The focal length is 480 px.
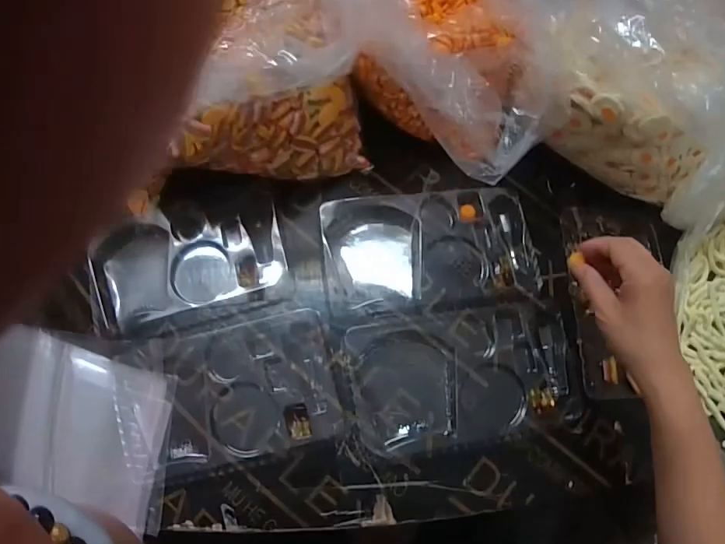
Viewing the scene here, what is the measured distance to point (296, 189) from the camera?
47.3cm

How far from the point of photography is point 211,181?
0.459 m

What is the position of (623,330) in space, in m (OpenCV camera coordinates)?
(0.193, 0.041, 0.315)

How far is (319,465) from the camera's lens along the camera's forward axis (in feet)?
1.236

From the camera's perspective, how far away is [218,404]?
15.19 inches

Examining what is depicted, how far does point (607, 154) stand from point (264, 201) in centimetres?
34.5

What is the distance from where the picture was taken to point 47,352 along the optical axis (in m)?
0.398

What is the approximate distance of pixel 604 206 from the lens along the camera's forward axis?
18.82 inches

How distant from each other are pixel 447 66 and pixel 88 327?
1.308 ft

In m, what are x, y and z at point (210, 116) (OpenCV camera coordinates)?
(-0.129, -0.130, 0.370)

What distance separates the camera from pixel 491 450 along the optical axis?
0.383 m

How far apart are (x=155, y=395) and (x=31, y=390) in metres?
0.146

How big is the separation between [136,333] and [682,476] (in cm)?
48.1

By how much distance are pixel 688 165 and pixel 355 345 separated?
40.9cm

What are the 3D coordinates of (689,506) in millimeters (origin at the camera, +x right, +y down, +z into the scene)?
(243, 174, 264)

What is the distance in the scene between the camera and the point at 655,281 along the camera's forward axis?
304 mm

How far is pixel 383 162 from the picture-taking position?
50.3cm
